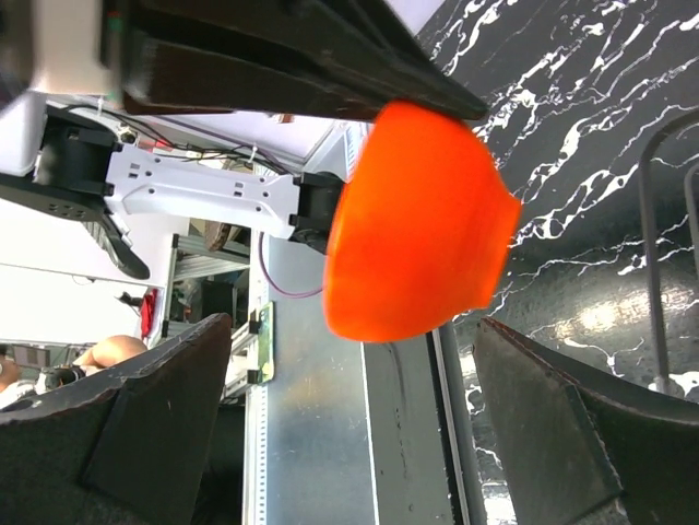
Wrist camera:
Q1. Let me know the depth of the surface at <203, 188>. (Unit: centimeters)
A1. ~45.4 cm.

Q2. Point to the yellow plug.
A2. No yellow plug in this image.

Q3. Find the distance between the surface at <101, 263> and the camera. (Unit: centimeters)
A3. ~209.5 cm.

